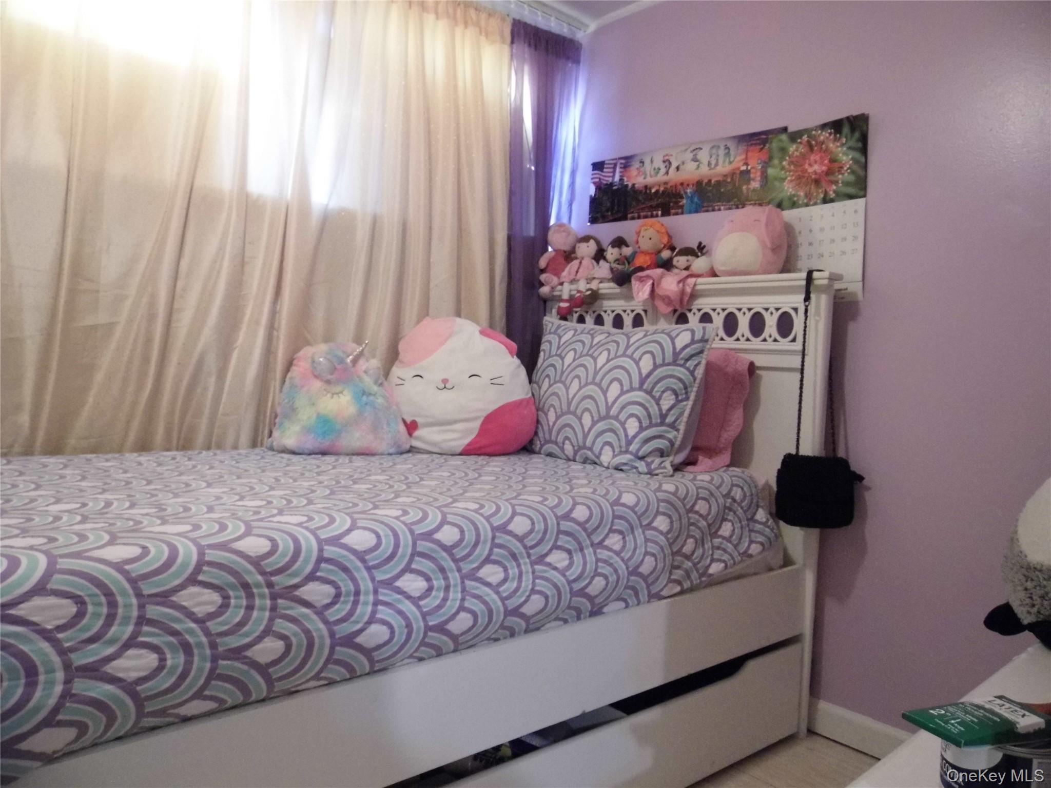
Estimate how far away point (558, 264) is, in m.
2.674
